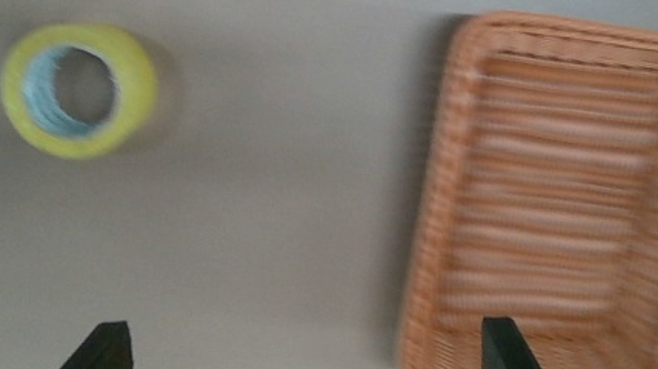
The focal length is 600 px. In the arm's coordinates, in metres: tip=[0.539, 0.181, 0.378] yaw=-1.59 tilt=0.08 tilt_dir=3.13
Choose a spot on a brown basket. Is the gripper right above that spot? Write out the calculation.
Brown basket: at (586, 137)
Spot straight below the gripper: (329, 101)
Gap right in the image ≈ 0.230 m
Gap up in the image ≈ -0.036 m
Image right, in the arm's axes = (cos(yaw), sin(yaw)) = (cos(-1.59), sin(-1.59)) = (-0.019, -1.000)
Image up, in the arm's axes = (-sin(yaw), cos(yaw)) = (1.000, -0.019)
Move = gap right · image right + gap up · image up = 0.230 · (-0.019, -1.000) + (-0.036) · (1.000, -0.019) = (-0.040, -0.229) m
Target = tip + move = (0.539, 0.181) + (-0.040, -0.229) = (0.499, -0.048) m
Length of the move = √((-0.040)² + (-0.229)²) = 0.232 m
Lined up (within 0.02 m)? 0.232 ≥ 0.02, so no
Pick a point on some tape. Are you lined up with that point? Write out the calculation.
Tape: at (29, 102)
Spot straight below the gripper: (329, 101)
Gap right in the image ≈ -0.244 m
Gap up in the image ≈ 0.009 m
Image right, in the arm's axes = (cos(yaw), sin(yaw)) = (cos(-1.59), sin(-1.59)) = (-0.019, -1.000)
Image up, in the arm's axes = (-sin(yaw), cos(yaw)) = (1.000, -0.019)
Move = gap right · image right + gap up · image up = -0.244 · (-0.019, -1.000) + 0.009 · (1.000, -0.019) = (0.014, 0.244) m
Target = tip + move = (0.539, 0.181) + (0.014, 0.244) = (0.553, 0.425) m
Length of the move = √(0.014² + 0.244²) = 0.244 m
Lined up (within 0.02 m)? 0.244 ≥ 0.02, so no
